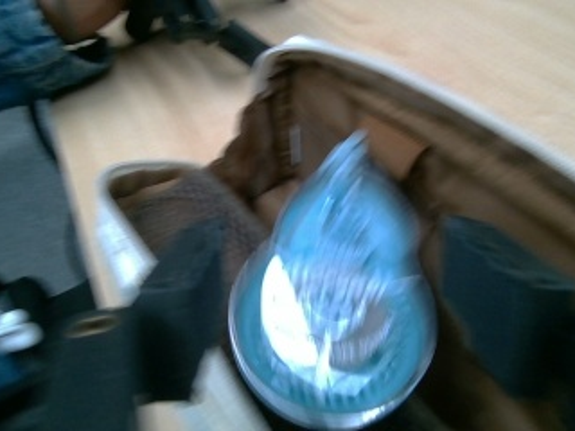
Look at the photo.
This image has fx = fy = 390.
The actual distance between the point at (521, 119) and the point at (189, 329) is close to 24.4 centimetres.
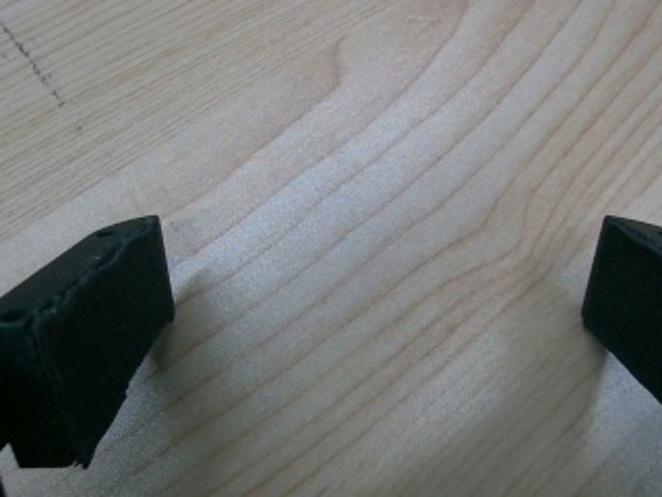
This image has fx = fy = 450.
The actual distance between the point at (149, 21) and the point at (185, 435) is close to 11.5 centimetres.
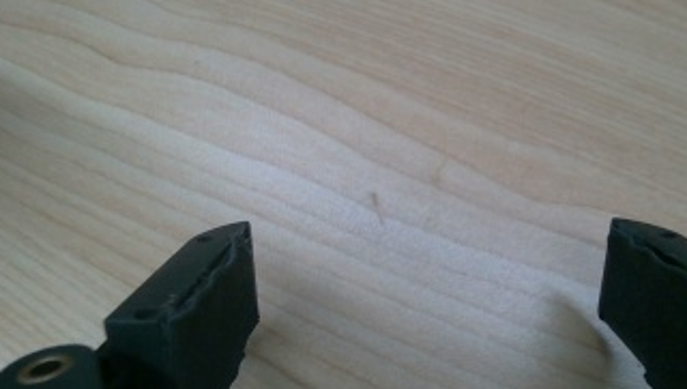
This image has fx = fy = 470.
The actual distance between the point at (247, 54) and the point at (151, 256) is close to 7.2 centimetres.
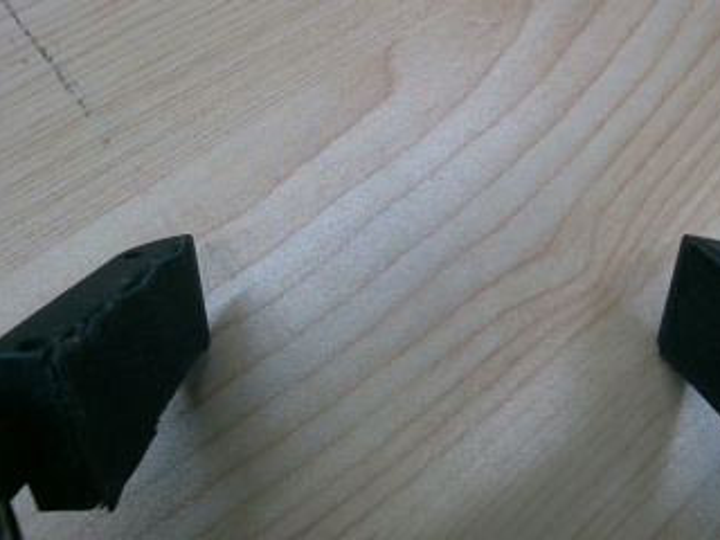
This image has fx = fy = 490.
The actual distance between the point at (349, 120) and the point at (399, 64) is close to 2.2 centimetres.
